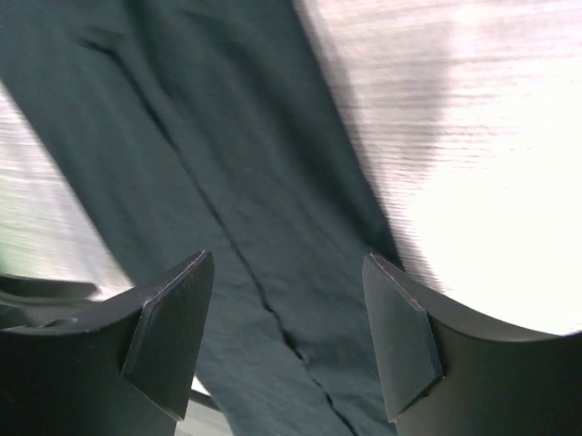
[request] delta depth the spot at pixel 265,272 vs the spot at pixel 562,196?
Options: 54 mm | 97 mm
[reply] 97 mm
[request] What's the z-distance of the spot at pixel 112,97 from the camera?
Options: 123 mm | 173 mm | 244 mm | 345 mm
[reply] 244 mm
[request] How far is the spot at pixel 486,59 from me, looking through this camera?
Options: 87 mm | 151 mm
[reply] 151 mm
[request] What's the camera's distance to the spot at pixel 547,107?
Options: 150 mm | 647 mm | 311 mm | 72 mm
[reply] 150 mm
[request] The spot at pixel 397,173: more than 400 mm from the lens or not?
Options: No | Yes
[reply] No
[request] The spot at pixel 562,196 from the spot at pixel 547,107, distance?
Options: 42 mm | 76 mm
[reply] 42 mm
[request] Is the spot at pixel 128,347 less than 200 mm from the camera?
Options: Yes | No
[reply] Yes
